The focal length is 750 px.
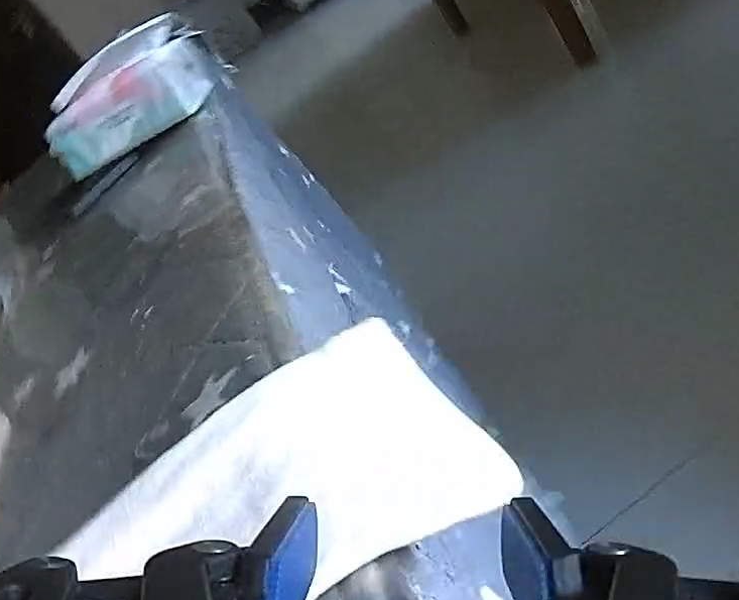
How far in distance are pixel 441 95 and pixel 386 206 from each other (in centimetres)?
47.0

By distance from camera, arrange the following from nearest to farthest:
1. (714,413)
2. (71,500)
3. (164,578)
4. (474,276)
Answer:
(164,578) → (71,500) → (714,413) → (474,276)

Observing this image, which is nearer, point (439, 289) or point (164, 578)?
point (164, 578)

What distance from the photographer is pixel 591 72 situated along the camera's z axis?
167.7 cm

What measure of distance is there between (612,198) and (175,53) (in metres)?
0.95

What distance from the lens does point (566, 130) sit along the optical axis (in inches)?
61.09

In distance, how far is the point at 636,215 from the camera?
1242 mm

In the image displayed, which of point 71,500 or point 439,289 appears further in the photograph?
point 439,289

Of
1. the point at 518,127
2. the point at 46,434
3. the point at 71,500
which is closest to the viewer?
the point at 71,500

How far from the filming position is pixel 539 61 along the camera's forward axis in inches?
73.32

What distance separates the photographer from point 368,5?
3200 millimetres

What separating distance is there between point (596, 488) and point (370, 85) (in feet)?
5.95

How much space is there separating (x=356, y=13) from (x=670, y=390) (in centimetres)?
270.5

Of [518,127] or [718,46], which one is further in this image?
[518,127]

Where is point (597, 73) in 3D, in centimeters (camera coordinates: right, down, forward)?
(53.1, -53.9, 165.2)

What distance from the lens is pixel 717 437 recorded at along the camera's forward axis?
864 mm

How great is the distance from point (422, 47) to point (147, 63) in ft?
6.57

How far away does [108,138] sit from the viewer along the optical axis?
22.73 inches

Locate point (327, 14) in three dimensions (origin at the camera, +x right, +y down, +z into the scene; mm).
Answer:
(-219, -1416, 3529)

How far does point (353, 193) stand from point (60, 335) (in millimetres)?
1589

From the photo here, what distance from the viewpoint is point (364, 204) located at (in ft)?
6.07

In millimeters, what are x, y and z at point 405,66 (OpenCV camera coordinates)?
(115, -772, 2388)

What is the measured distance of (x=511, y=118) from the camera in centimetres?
172.7
